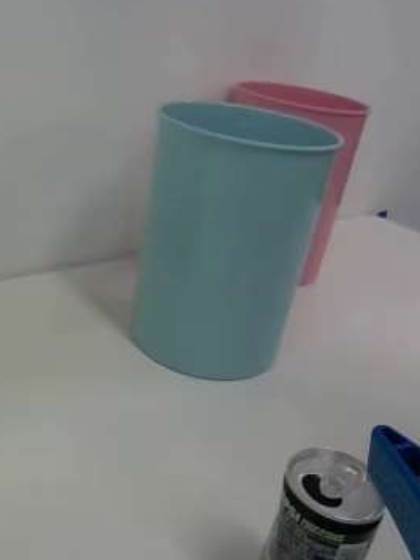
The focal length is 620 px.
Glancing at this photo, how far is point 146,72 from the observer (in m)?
0.695

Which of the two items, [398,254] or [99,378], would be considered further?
[398,254]

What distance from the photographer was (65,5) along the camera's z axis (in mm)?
596

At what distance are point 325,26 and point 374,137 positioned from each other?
0.830ft

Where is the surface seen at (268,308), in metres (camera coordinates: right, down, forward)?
(0.051, 0.025, 0.564)

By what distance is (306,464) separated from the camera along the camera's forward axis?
0.345 metres

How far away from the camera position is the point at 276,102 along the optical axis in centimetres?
69.8

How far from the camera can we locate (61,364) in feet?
1.826

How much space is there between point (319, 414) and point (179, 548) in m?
0.207

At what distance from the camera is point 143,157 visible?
745 mm

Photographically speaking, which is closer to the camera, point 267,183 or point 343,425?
point 267,183

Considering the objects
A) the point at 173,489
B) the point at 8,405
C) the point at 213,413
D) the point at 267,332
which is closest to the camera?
the point at 173,489

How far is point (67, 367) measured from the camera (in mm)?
553

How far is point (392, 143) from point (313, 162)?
657mm

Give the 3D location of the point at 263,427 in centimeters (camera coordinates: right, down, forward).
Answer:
(4.4, 12.4, 53.3)

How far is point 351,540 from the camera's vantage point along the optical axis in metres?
0.315

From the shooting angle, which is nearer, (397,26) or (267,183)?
(267,183)

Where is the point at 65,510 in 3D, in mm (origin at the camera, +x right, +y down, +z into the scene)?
(-96, 153, 407)

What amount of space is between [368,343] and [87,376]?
32.2 cm

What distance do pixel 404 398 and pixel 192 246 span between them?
25.9cm

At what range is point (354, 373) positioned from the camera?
25.23 inches

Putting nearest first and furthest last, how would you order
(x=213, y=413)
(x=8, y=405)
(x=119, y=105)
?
(x=8, y=405) → (x=213, y=413) → (x=119, y=105)

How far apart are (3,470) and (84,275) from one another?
0.327 m
